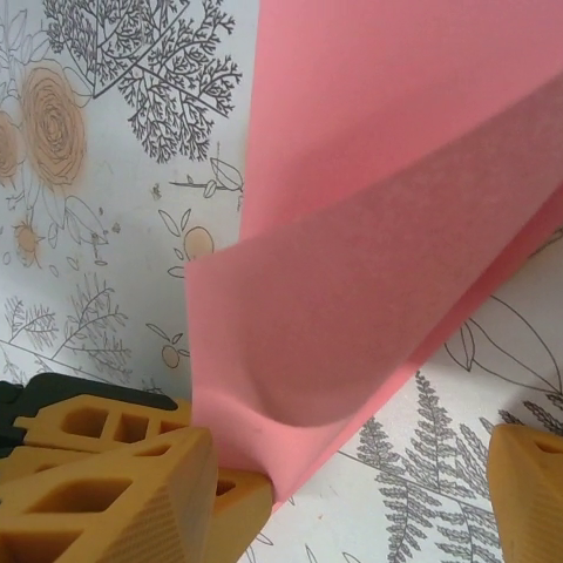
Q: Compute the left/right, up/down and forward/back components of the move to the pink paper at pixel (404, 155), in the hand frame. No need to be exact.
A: right by 0 inches, then up by 2 inches, then forward by 1 inch
